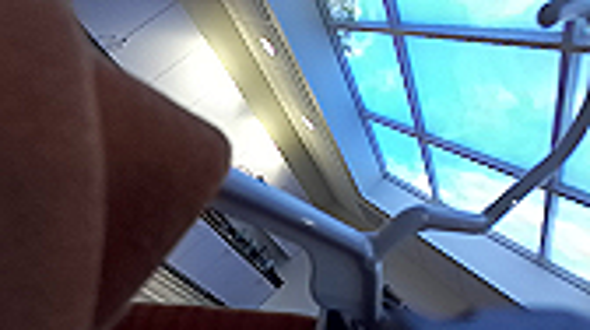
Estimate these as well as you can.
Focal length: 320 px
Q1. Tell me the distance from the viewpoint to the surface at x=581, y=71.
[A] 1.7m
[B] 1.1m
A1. A

